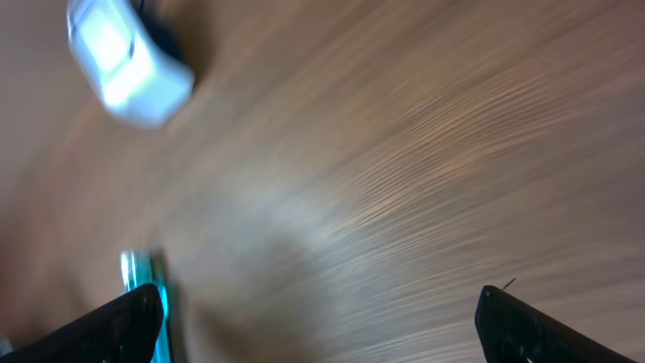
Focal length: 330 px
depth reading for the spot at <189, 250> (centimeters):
35.8
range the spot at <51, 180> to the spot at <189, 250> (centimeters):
39.0
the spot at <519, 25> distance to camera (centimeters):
20.6
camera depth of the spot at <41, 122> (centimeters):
53.3
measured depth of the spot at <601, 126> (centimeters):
18.2
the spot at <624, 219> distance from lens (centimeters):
17.4
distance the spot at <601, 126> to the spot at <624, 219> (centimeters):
5.2
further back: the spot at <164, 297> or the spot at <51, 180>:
spot at <51, 180>
